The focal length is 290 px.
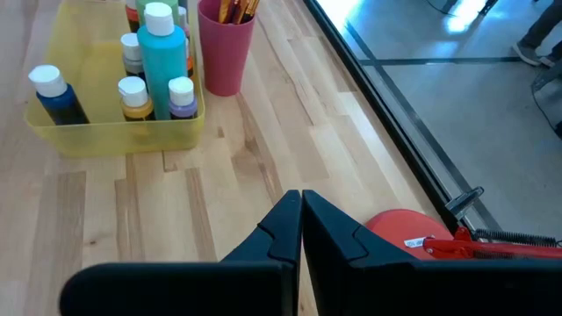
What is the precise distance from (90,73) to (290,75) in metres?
0.32

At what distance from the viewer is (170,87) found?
313mm

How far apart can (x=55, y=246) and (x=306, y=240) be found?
0.32m

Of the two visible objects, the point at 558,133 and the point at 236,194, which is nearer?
the point at 236,194

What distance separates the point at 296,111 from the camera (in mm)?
474

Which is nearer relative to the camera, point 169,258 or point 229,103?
point 169,258

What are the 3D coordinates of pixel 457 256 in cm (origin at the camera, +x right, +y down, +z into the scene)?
(18.4, 10.5, 29.2)

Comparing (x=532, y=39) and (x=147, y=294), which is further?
(x=532, y=39)

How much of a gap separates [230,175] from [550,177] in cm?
229.5

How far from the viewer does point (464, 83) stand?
222.2cm

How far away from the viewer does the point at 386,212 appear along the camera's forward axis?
368mm

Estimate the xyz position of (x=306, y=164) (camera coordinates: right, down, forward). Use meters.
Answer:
(0.038, 0.013, 0.414)

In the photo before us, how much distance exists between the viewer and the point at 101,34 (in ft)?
1.55

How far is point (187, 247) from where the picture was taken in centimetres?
31.8

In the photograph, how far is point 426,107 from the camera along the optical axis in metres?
1.96

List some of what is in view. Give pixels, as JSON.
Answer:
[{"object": "orange-tipped brushes", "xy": [238, 10]}]

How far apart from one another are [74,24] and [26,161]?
0.23 metres

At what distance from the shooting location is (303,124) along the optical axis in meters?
0.46
